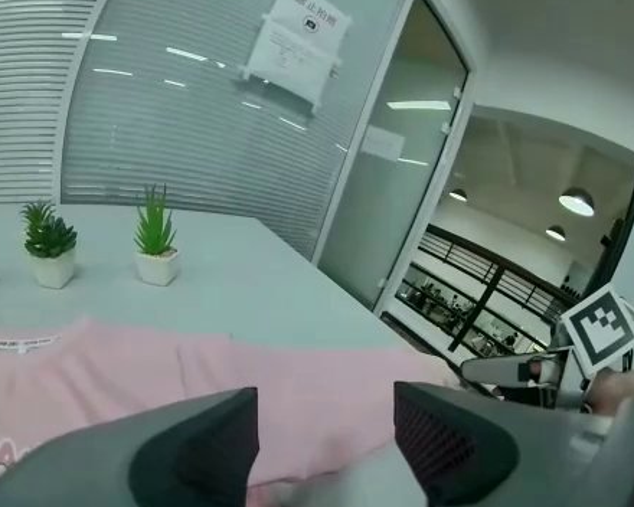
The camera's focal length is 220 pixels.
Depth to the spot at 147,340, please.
172 mm
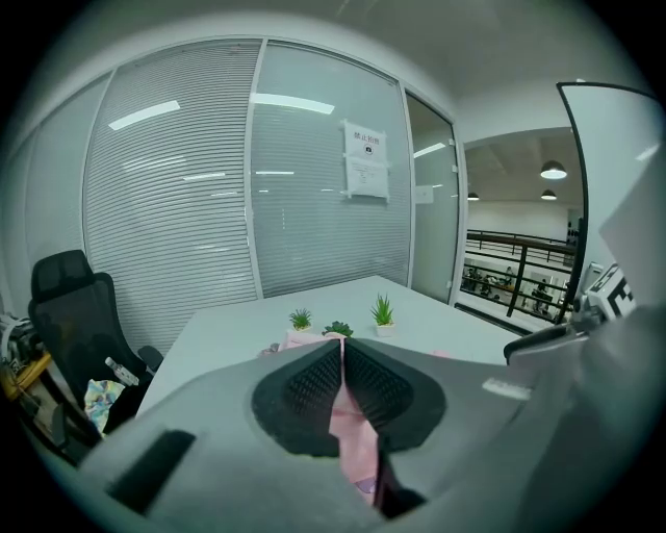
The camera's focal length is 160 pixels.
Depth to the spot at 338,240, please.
907 mm
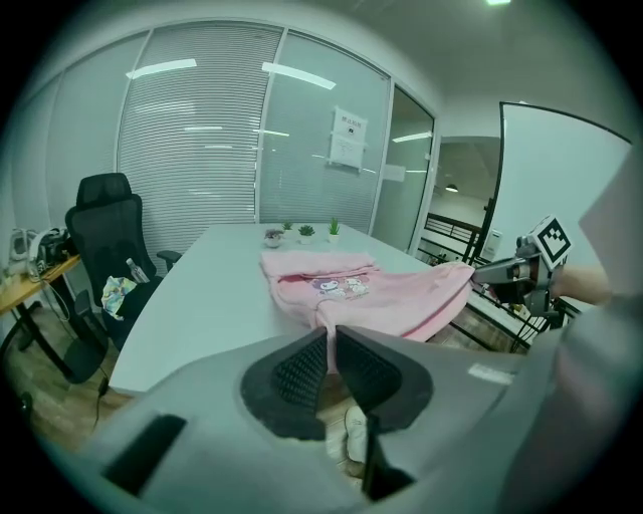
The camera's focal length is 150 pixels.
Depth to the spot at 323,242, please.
769 mm
